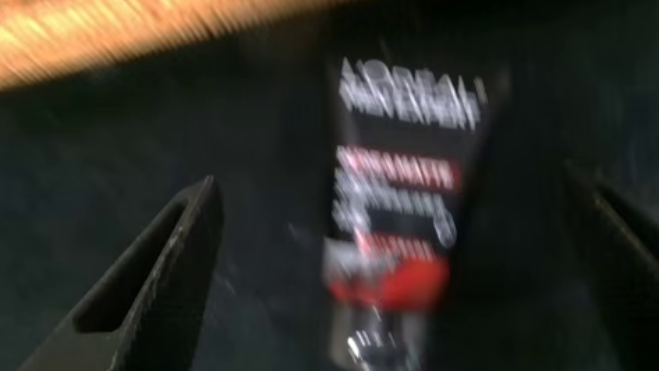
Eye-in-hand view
For the tube at <394, 230> versus point <0, 294>, closer to the camera is the tube at <394, 230>.
For point <453, 151> versus point <74, 173>, closer to the camera is point <453, 151>.
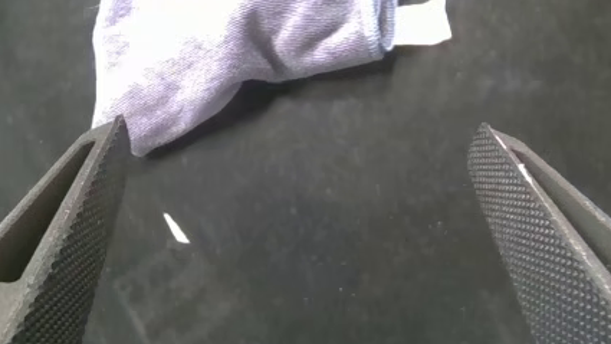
For point <493, 180> versus the cloth at <237, 19>, closer to the camera is point <493, 180>.
For point <16, 52> versus point <473, 321>, closer to the camera is point <473, 321>.
